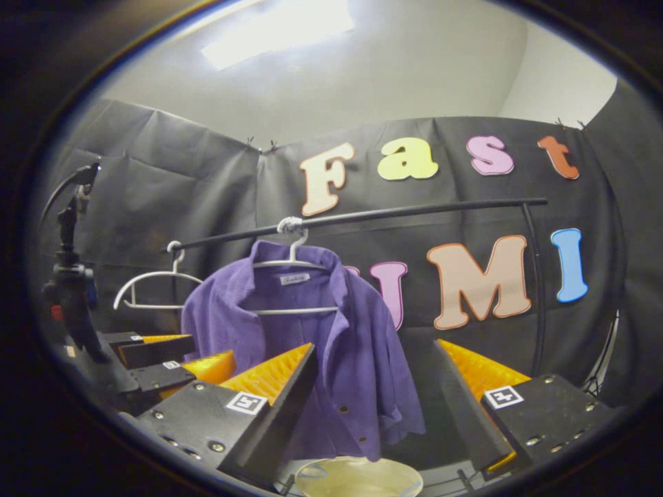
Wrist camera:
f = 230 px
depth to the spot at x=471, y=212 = 62.0 cm
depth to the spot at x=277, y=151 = 110.6 cm
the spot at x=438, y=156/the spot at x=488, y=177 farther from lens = The spot at x=438, y=156
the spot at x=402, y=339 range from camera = 61.5 cm
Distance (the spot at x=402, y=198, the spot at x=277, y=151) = 79.1 cm
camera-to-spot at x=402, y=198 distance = 74.1 cm
